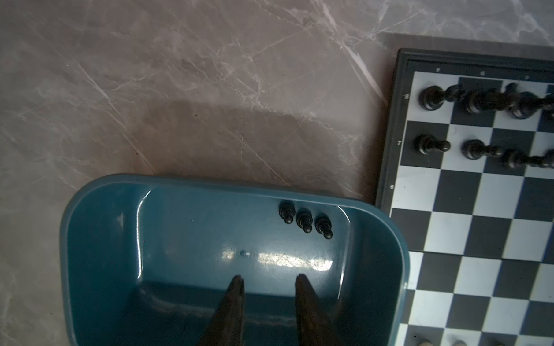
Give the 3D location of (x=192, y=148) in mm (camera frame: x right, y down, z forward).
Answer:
(-82, -23, 195)

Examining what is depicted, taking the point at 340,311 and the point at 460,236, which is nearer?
the point at 460,236

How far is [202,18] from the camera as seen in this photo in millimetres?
177

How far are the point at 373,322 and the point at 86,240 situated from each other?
0.23 m

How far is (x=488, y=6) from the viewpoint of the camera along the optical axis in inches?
7.06

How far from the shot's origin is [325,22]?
0.586 feet

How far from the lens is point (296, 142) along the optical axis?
0.639ft

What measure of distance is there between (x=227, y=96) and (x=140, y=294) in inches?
8.21

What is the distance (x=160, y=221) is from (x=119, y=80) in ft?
0.43

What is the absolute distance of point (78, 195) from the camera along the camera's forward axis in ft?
0.43

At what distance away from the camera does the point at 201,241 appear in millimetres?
208

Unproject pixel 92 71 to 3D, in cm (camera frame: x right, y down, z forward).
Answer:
(-17.1, -8.8, 18.3)

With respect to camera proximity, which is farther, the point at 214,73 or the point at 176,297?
the point at 176,297

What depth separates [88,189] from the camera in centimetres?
13.1

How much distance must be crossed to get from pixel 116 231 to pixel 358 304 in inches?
9.08

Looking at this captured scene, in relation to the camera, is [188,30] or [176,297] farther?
[176,297]

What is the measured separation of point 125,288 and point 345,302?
0.719 ft

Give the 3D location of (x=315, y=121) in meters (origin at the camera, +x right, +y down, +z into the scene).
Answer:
(0.035, -0.045, 0.192)

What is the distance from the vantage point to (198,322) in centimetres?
21.3

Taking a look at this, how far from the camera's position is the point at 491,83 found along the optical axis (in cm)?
16.9

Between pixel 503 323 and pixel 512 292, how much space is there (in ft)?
0.10
